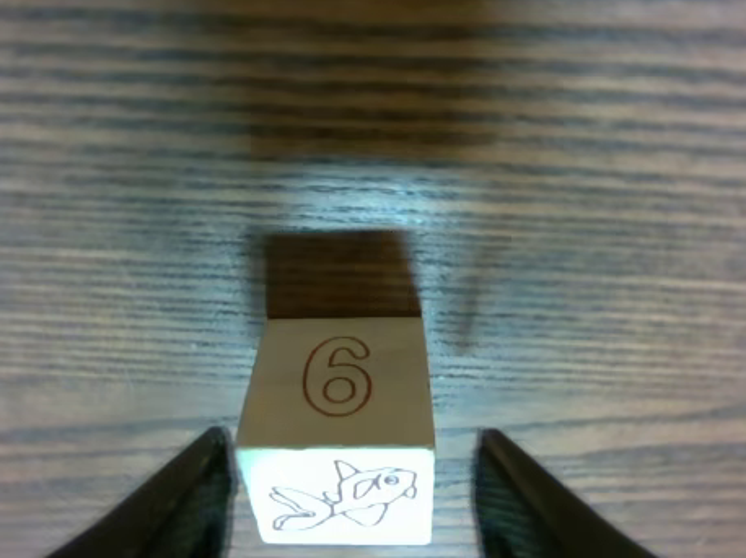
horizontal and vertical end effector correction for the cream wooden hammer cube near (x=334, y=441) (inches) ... 0.1 left / 0.5 up
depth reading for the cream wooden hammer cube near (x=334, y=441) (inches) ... 3.1
